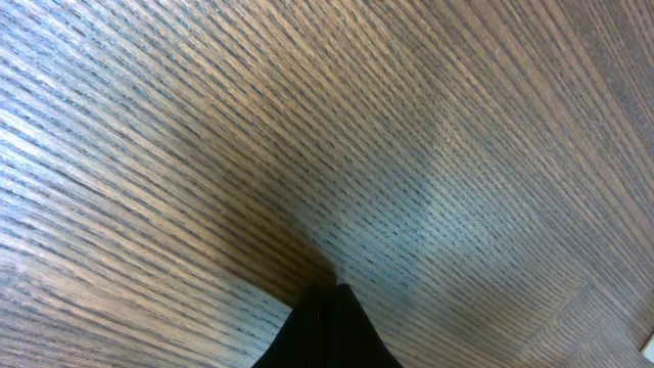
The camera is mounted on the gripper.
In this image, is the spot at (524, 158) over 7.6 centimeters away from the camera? yes
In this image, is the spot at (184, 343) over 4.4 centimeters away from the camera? yes
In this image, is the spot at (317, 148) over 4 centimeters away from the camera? yes
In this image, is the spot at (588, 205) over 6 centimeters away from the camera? yes
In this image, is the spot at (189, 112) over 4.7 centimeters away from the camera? yes
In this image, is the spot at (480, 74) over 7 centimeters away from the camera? yes
